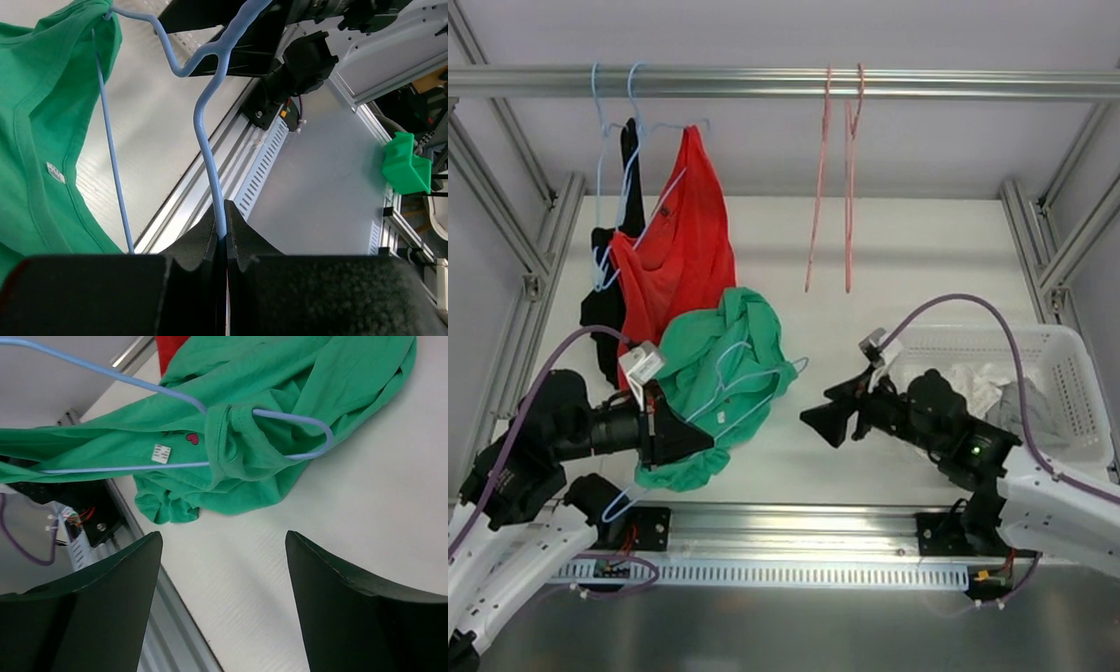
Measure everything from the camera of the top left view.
Please estimate how far the surface at column 211, row 110 lies from the surface at column 23, row 109.
28.3 centimeters

Please estimate how far the surface at column 392, row 227 lies from the surface at column 322, row 210.
31.0 centimeters

Please estimate how far the surface at column 149, row 109 lies from the surface at column 196, row 169.
11.2 centimeters

